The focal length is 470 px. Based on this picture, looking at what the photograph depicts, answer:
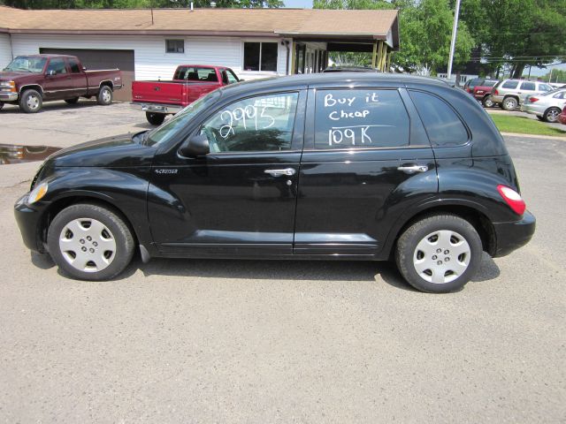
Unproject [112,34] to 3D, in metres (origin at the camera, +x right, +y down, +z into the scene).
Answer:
(-7.90, -8.27, 22.05)

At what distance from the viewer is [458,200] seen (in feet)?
13.0

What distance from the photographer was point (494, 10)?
67.1 meters

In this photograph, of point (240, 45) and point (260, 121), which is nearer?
point (260, 121)

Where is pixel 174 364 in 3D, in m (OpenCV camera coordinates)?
(-0.70, 0.99, 3.09)

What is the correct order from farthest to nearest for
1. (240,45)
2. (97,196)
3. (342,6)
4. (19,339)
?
1. (342,6)
2. (240,45)
3. (97,196)
4. (19,339)

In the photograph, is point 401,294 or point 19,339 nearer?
point 19,339

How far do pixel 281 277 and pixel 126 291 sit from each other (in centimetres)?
136

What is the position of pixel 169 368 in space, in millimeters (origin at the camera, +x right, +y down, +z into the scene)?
(-728, 1005, 3041)

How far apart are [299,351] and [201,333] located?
73cm

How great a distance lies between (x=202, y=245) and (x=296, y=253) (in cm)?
81

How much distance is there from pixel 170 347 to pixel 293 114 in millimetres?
2096

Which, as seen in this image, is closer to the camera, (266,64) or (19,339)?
(19,339)

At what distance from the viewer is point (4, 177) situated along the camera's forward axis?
25.8 feet

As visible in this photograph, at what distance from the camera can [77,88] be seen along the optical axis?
61.1 feet

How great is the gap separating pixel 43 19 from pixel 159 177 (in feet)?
84.2

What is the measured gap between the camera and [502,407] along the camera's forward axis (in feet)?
9.08

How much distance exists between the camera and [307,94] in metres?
4.02

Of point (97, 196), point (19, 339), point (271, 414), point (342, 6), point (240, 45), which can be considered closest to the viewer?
point (271, 414)

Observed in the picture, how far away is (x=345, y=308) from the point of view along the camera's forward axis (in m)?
3.85

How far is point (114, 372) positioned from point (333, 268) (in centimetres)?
229

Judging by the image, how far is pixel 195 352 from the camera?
323 cm

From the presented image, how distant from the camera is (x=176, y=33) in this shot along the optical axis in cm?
2139
